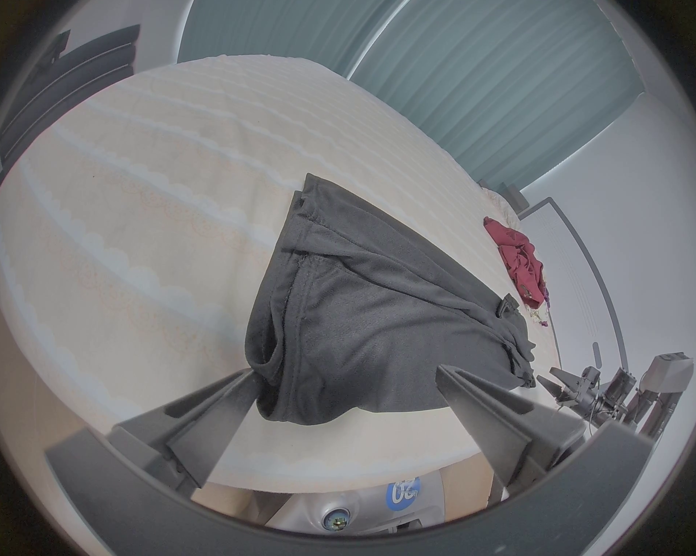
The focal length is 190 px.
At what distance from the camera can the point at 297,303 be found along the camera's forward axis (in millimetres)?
129

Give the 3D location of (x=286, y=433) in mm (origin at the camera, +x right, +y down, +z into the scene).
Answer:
(-39, 98, 95)

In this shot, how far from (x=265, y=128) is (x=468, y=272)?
1.318ft

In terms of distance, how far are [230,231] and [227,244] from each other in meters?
0.012

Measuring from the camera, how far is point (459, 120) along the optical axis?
3.325 feet

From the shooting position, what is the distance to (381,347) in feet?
0.493

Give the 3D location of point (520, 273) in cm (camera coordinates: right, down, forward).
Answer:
(58.2, -1.6, 50.0)

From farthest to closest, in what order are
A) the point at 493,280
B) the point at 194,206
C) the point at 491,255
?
the point at 491,255, the point at 493,280, the point at 194,206

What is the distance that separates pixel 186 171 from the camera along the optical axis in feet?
0.412

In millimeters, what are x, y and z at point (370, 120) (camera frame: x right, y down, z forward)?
(64, -459, 449)

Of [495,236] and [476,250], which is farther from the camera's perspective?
[495,236]

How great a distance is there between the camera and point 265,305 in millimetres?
118

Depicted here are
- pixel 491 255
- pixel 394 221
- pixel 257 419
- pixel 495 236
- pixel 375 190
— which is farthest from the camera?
pixel 495 236

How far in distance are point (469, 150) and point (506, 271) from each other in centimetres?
127.2

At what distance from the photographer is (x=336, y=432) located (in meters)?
0.110

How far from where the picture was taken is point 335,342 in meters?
0.133

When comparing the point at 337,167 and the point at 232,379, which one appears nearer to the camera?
the point at 232,379

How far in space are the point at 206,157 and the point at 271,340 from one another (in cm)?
19.0

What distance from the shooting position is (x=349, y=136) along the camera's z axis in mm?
317

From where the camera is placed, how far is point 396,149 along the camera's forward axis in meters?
0.423

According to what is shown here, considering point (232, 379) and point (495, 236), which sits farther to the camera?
point (495, 236)

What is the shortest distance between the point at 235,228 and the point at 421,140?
0.894 m

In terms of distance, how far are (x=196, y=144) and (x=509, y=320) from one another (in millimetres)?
606
